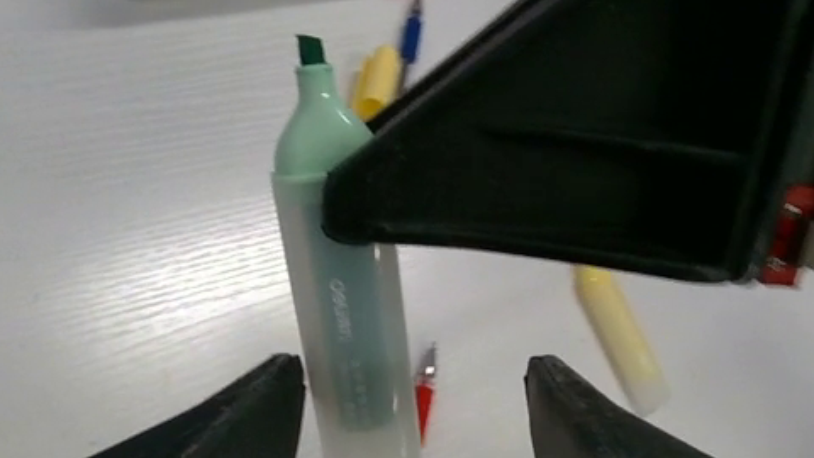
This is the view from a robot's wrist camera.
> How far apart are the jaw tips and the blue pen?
approx. 29.7 cm
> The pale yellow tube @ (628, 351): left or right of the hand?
right
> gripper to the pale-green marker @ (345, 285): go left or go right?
left
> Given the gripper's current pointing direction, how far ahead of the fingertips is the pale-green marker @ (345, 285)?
approx. 0.7 cm
